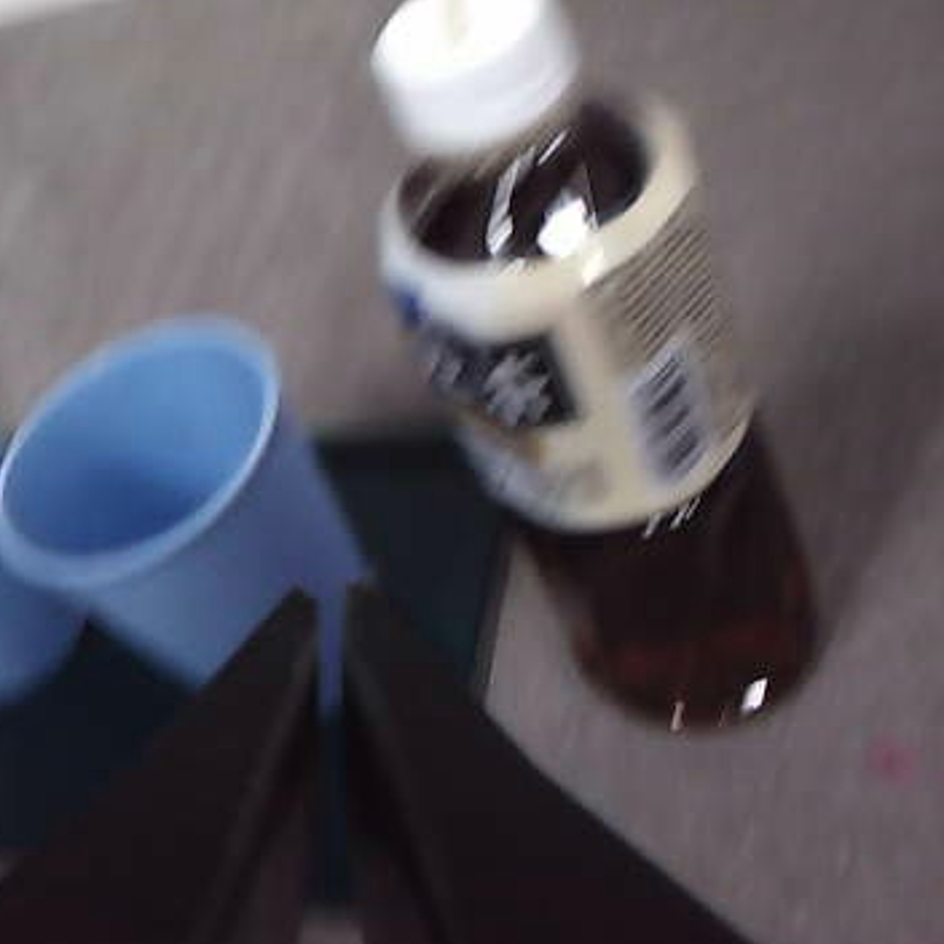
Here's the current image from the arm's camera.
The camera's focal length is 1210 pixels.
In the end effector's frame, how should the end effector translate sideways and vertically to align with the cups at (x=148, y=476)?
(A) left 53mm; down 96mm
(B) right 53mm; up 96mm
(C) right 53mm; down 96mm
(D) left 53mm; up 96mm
(A)
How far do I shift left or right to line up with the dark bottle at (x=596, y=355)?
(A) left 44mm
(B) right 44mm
(B)
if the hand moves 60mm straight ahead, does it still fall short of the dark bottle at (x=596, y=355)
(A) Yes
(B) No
(A)
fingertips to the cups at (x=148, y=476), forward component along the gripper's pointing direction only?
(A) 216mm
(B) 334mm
(A)
